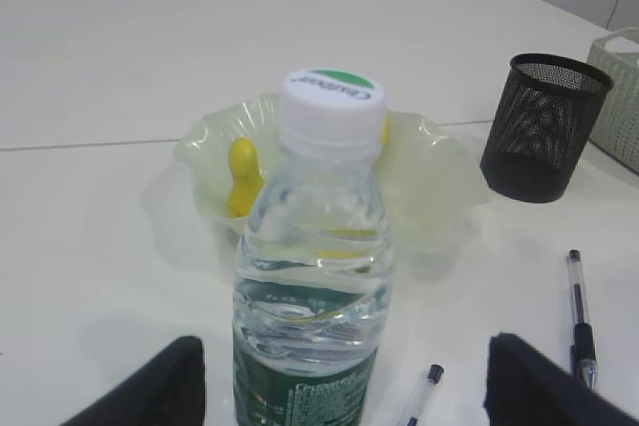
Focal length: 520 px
How far is the bottle at pixel (313, 260) in front of your fingers, counting only the gripper's forward direction?
=> 4.8 cm
What's the left-right and up-down distance between where the gripper is pointing and the bottle at pixel (313, 260)?
=> 1.0 cm left, 0.7 cm up
How far past the fingertips, in the pointing direction, is the pen at pixel (582, 351)?
=> 16.5 cm
Do I correct left or right to get aligned with the pen at pixel (582, 351)?
=> right
